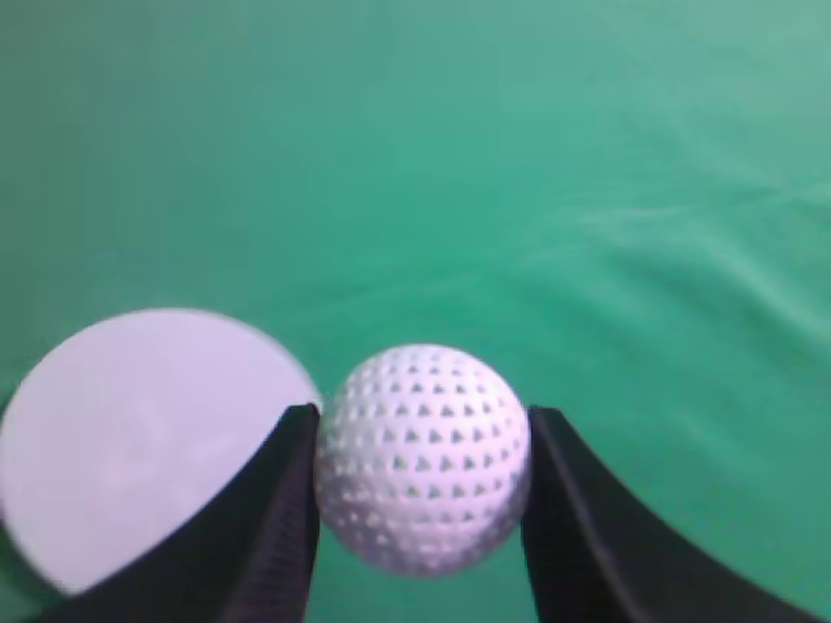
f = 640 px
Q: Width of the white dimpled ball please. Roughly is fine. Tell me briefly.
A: I'd estimate 3 centimetres.
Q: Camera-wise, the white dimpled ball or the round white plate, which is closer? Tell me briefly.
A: The white dimpled ball is closest.
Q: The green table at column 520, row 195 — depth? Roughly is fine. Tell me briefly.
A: About 27 centimetres from the camera.
